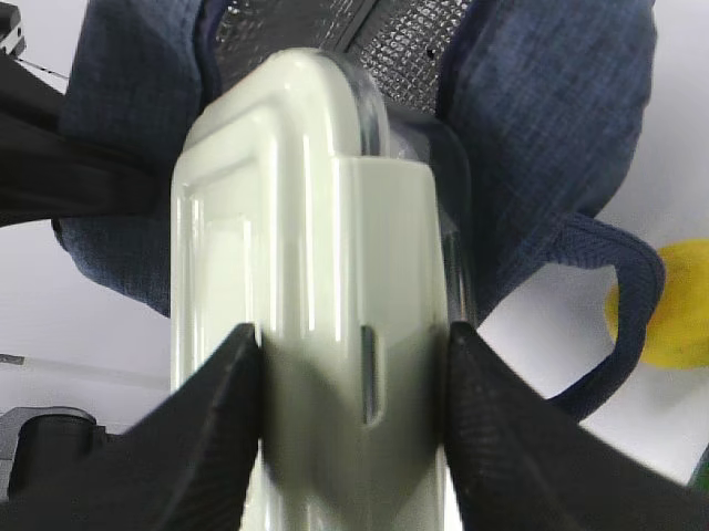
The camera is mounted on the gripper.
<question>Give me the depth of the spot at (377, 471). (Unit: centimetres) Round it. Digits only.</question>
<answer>9</answer>
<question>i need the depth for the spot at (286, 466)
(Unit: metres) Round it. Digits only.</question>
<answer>0.10</answer>
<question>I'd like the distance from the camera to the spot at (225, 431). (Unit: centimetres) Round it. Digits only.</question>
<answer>8</answer>
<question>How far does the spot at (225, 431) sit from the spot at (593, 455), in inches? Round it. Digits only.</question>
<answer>2</answer>
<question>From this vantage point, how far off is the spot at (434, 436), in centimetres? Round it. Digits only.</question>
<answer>11</answer>
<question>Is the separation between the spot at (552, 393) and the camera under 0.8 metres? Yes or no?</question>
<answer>yes</answer>
